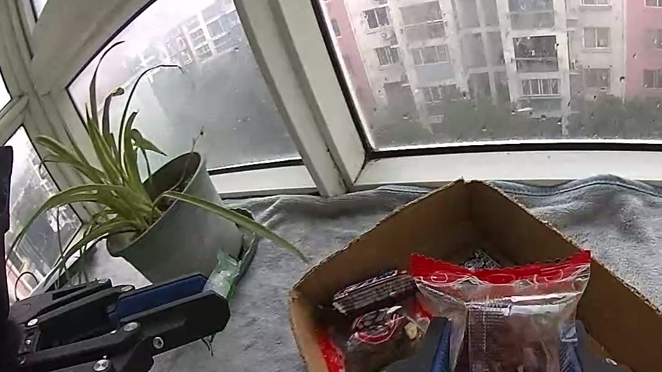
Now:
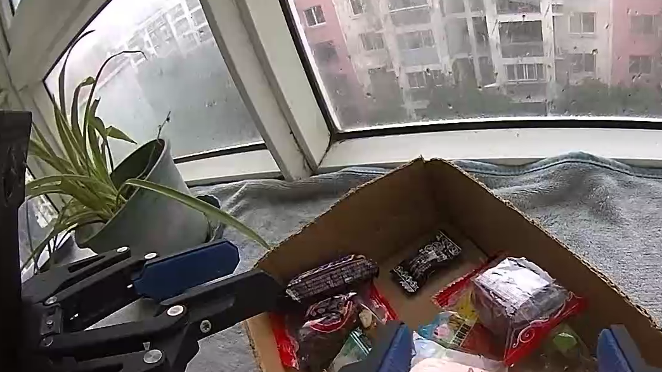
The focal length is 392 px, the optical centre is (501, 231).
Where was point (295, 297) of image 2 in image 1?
[341, 310]
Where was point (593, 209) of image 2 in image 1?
[621, 228]
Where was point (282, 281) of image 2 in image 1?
[325, 295]
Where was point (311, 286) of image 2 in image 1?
[357, 300]
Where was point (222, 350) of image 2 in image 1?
[261, 359]
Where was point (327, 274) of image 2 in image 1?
[372, 288]
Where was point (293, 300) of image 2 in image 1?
[340, 312]
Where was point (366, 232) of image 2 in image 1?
[408, 249]
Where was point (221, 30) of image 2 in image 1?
[260, 45]
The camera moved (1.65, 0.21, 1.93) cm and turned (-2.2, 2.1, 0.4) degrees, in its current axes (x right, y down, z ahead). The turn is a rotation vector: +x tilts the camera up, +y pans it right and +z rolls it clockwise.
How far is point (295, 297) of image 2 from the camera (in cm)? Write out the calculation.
In image 1: (341, 310)
Lens distortion: too large to triangulate
Estimated depth ≈ 22.8 cm
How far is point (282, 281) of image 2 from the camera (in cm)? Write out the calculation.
In image 1: (325, 295)
Lens distortion: too large to triangulate
Estimated depth ≈ 24.4 cm
